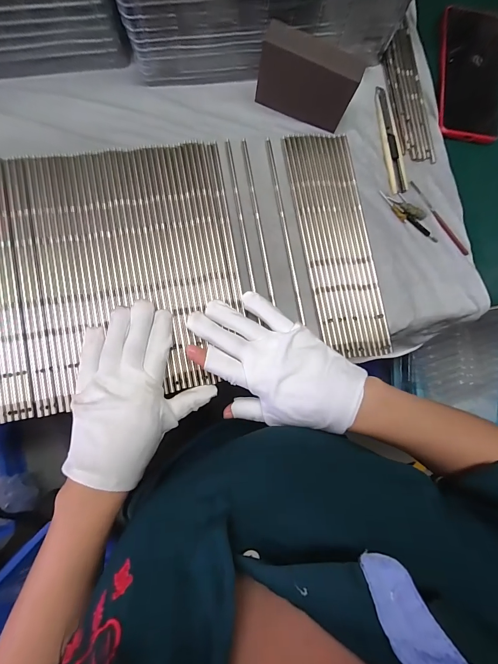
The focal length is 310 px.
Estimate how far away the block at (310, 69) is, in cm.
32.1
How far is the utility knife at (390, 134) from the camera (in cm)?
36.8
